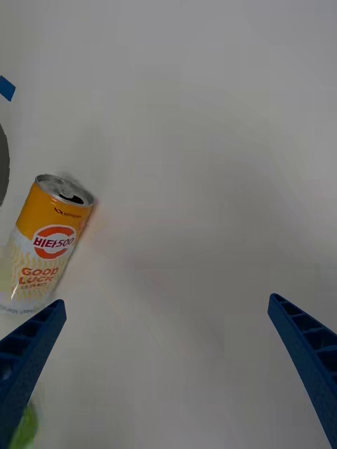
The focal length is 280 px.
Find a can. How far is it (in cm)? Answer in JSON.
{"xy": [53, 217], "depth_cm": 22.2}
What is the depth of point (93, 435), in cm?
26.4
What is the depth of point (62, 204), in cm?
21.9
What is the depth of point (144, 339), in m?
0.236
